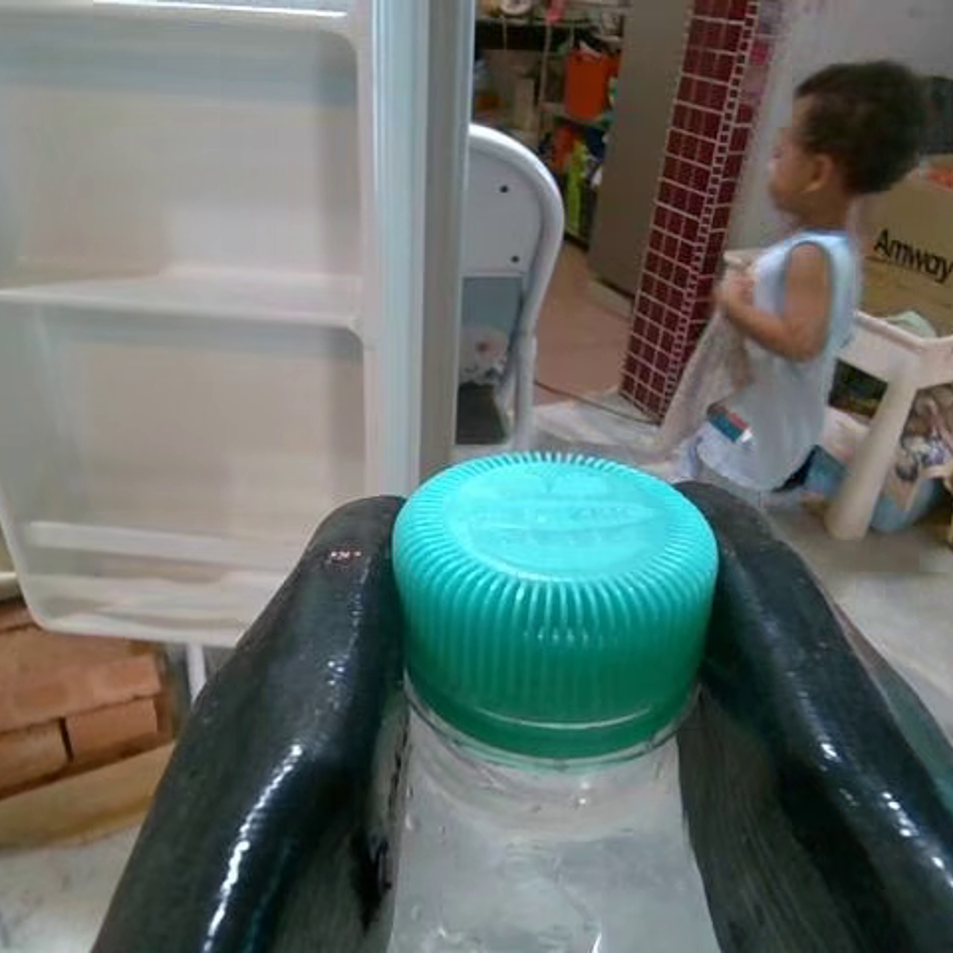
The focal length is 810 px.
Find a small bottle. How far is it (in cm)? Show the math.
Location: (556, 576)
Opposite edges: (411, 703), (687, 703)
Apparent size = 687 − 411 = 276 px
Physical size ≈ 2.5 cm
Depth = focal length × physical size / apparent size = 810 × 2.5 / 276 = 7.3 cm
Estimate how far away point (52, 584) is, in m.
0.761
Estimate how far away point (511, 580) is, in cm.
6.7
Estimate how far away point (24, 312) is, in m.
0.643
